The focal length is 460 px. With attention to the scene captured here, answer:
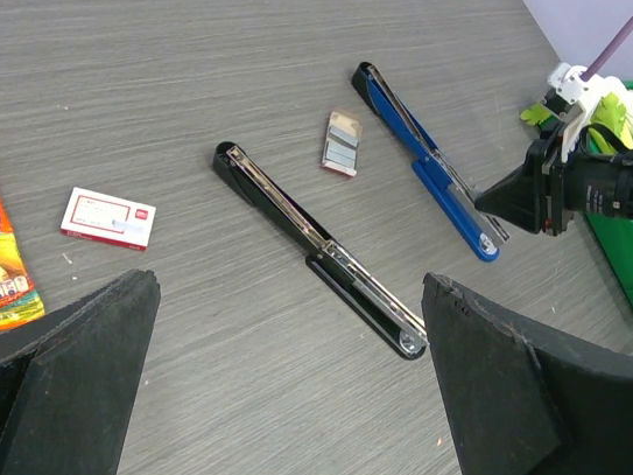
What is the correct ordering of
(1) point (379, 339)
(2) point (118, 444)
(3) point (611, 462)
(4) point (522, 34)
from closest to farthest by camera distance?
(3) point (611, 462) < (2) point (118, 444) < (1) point (379, 339) < (4) point (522, 34)

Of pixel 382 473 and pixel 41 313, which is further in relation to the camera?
pixel 382 473

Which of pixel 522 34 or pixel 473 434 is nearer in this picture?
pixel 473 434

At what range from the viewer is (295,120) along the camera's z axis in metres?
0.515

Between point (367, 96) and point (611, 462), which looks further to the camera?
point (367, 96)

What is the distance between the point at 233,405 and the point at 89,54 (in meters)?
0.358

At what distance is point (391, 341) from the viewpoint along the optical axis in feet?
1.519

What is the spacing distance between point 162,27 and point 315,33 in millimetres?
195

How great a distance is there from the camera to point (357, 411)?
426 millimetres

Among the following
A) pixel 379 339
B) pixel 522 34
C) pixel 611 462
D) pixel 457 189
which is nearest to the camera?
pixel 611 462

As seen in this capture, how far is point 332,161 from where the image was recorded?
1.668 feet

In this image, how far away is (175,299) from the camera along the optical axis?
38.9cm

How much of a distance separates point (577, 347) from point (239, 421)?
337mm

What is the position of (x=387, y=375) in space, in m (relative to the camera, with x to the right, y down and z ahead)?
(0.069, 0.134, 0.453)

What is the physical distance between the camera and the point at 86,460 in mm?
99

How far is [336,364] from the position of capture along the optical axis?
1.422 feet

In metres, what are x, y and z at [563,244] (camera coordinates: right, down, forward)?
(0.340, 0.009, 0.642)

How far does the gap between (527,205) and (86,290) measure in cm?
42.5

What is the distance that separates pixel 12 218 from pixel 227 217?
0.588 ft

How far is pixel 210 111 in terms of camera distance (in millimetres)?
470

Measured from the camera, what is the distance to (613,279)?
2.168 feet

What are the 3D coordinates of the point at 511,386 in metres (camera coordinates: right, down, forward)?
(0.038, 0.029, 0.092)

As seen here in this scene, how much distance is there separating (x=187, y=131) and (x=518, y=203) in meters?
0.349
